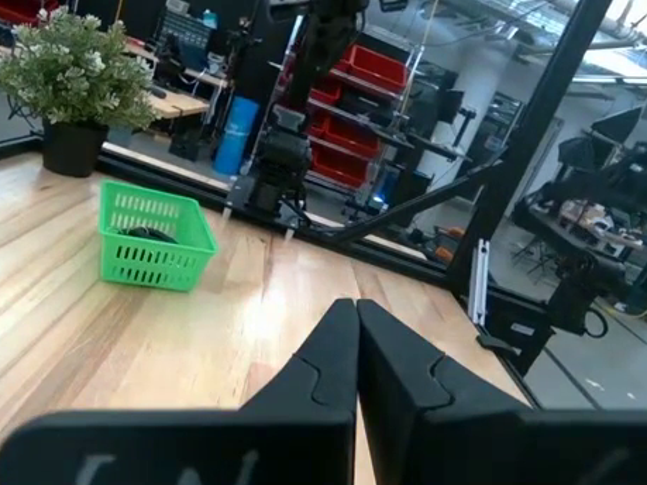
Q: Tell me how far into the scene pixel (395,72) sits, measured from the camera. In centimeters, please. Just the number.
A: 453.3
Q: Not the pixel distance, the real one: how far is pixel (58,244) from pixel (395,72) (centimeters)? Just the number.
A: 450.7
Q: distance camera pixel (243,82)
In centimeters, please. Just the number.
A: 453.7
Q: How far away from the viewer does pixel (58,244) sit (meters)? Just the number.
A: 0.471
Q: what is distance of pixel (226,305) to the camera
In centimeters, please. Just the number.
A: 48.6
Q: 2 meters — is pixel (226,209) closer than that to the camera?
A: Yep
